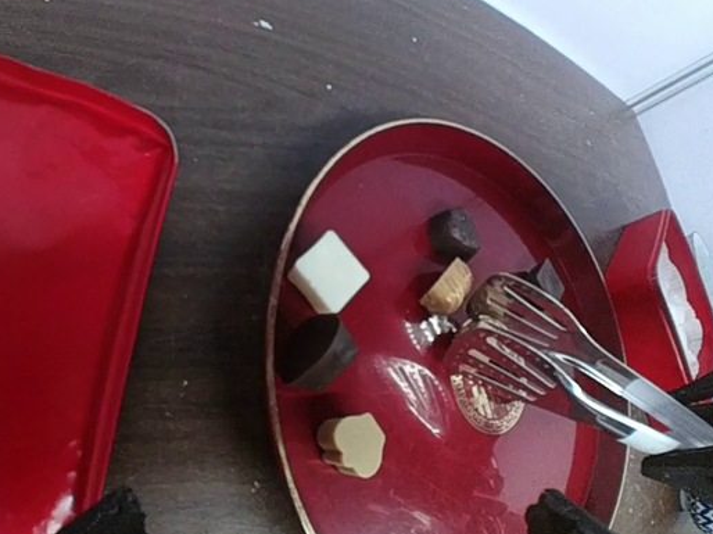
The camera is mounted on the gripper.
### If the photo is flipped horizontally, on which side of the white cube at (328, 273) would the red lid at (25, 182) appear: right or left?
right

### If detections are sorted by top-left-origin y in ascending order, which comes first, the white cube at (328, 273) or the red lid?
the red lid

### If the robot exchanged the positions of the red lid and the white cube at (328, 273), would the red lid appear on the left or right of the white cube at (328, 273)?
right

